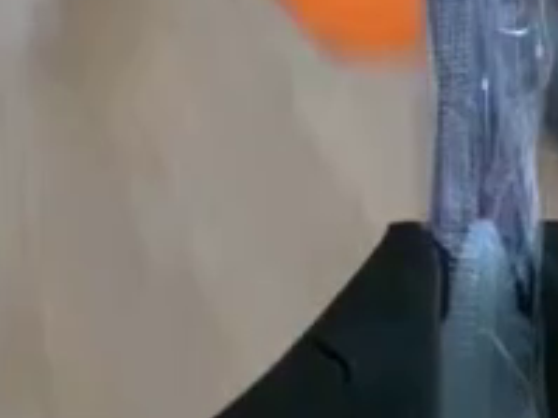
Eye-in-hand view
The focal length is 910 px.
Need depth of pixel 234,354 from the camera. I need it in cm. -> 35.8 cm
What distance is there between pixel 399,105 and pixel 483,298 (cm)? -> 38.3 cm
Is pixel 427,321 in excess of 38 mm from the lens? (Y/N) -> Y
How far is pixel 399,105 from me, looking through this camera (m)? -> 0.478 m
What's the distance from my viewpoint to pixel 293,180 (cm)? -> 43.0 cm
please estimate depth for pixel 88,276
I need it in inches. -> 15.1 in
